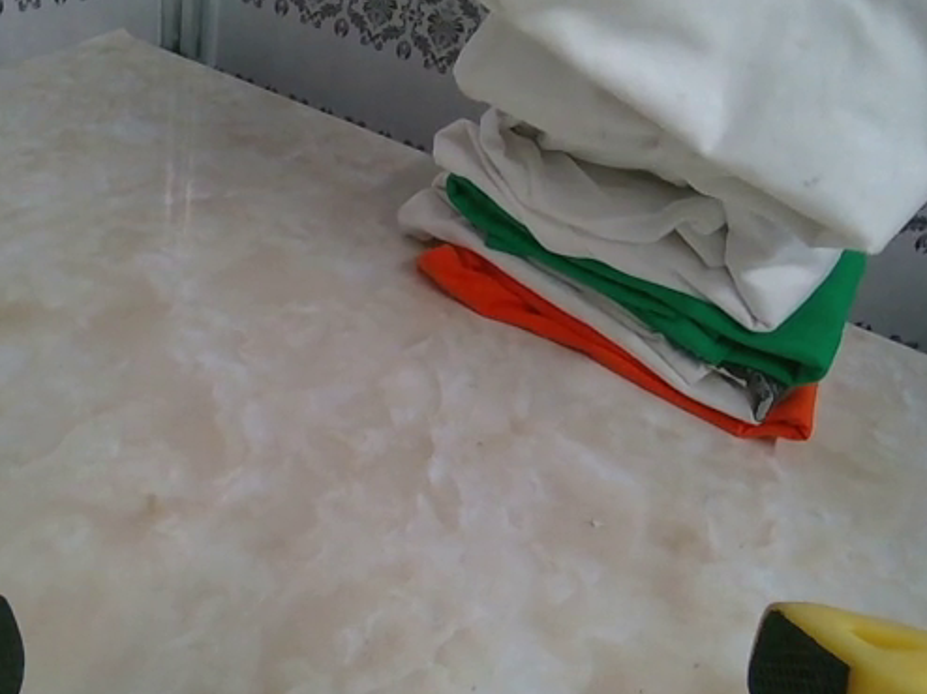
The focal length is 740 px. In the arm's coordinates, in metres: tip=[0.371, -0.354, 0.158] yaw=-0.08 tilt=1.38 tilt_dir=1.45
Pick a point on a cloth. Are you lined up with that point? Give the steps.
Cloth: at (805, 45)
Going straight down, the gripper lands: below the image
Gap right in the image ≈ 0.146 m
Gap up in the image ≈ 0.227 m
Image right, in the arm's axes = (cos(yaw), sin(yaw)) = (cos(-0.08), sin(-0.08)) = (0.997, -0.080)
Image up, in the arm's axes = (-sin(yaw), cos(yaw)) = (0.080, 0.997)
Move = gap right × image right + gap up × image up = 0.146 × (0.997, -0.080) + 0.227 × (0.080, 0.997) = (0.164, 0.215) m
Goal = tip + move = (0.371, -0.354) + (0.164, 0.215) = (0.535, -0.139) m
Distance to move = √(0.164² + 0.215²) = 0.270 m
Lined up (within 0.02 m)? 0.270 ≥ 0.02, so no
